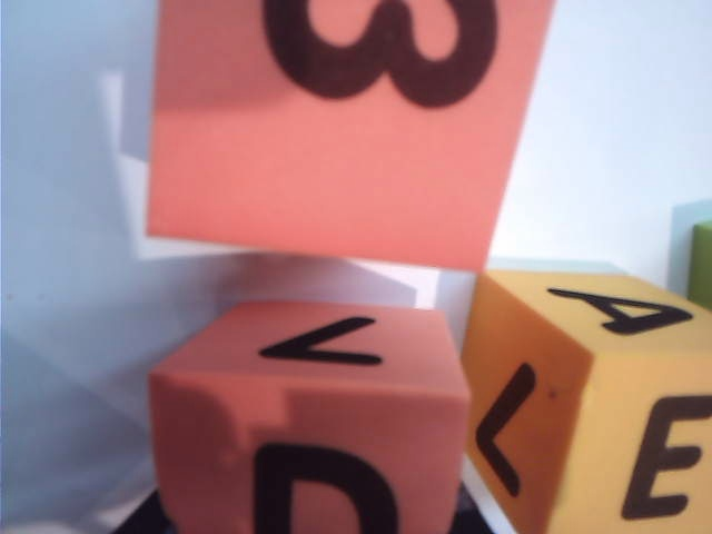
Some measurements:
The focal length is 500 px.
Operator: I need the actual distance from pixel column 470, row 279 to pixel column 415, row 200, not the on-screen one. Answer in millimetres. Leave out the unit.
Robot: 69
Operator: How far away from the viewer does pixel column 111, row 78 sit in millimetres? Leave out the unit.
Robot: 105
Operator: What's the spatial distance between pixel column 126, row 100 and pixel column 693, row 210 in millimetres? Leave out the unit.
Robot: 152
